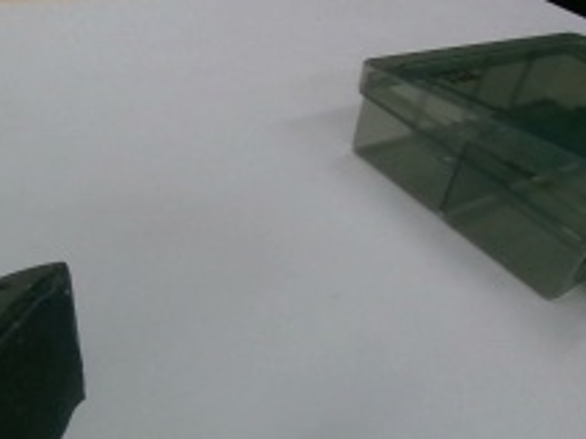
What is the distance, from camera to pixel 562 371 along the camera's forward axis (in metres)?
0.21

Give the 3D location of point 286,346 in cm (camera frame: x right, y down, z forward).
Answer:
(-0.2, 4.2, 19.8)

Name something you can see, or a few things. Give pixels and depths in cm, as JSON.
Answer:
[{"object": "box", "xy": [562, 147], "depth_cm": 21.9}]

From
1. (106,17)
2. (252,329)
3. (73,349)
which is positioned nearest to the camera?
(73,349)

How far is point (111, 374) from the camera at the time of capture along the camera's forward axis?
178 mm

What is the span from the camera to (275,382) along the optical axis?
0.19 metres

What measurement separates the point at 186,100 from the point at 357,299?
156mm

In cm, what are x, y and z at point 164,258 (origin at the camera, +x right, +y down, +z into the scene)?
(-4.7, 1.4, 22.2)

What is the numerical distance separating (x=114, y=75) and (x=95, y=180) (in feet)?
0.32

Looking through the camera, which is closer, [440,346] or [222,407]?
[222,407]

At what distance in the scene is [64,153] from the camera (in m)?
0.26

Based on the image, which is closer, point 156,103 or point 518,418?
point 518,418

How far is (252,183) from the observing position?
271mm

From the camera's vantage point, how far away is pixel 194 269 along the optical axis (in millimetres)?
220

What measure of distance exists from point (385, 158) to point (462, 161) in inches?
1.81

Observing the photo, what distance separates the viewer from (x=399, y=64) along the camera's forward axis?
295 mm

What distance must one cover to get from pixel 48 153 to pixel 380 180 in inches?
5.93

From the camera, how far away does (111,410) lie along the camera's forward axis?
169 millimetres
